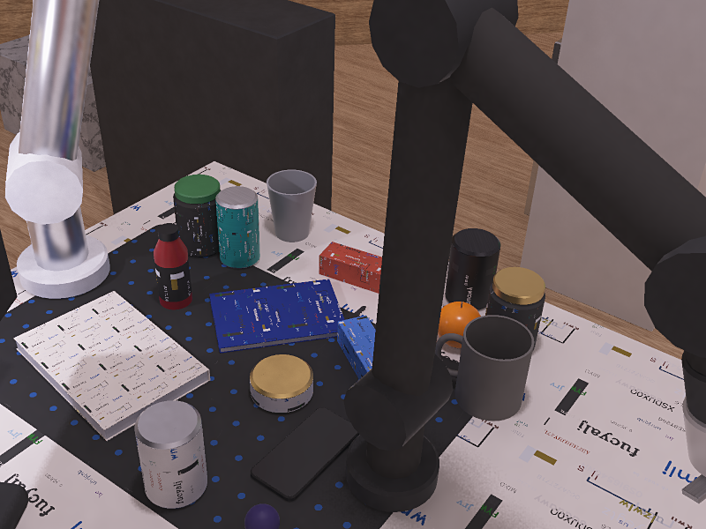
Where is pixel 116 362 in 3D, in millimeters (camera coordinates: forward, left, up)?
(1149, 324, -135)

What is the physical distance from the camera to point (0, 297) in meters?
1.04

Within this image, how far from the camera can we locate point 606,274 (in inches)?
106.43

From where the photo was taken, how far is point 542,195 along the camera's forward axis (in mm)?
2710

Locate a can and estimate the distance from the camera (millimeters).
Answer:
(171, 453), 922 millimeters

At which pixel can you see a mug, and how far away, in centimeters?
[488,376], 106.8 centimeters

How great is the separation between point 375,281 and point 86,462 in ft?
1.67

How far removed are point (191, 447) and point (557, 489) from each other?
1.457ft

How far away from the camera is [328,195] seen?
8.429 feet

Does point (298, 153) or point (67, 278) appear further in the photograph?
point (298, 153)

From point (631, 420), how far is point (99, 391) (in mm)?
708

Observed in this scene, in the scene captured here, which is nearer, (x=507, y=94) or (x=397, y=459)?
(x=507, y=94)

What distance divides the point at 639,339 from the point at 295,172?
1651mm

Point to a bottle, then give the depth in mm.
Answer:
[172,268], 1233 mm

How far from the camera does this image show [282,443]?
3.471ft

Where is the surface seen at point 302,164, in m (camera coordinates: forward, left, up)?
(2.389, 0.144, 0.285)

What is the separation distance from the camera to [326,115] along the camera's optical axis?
2.39 m

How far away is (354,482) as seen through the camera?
3.247 ft

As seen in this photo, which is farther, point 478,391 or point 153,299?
point 153,299

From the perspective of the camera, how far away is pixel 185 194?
4.344 feet

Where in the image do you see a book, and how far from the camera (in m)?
[275,315], 1.260 m
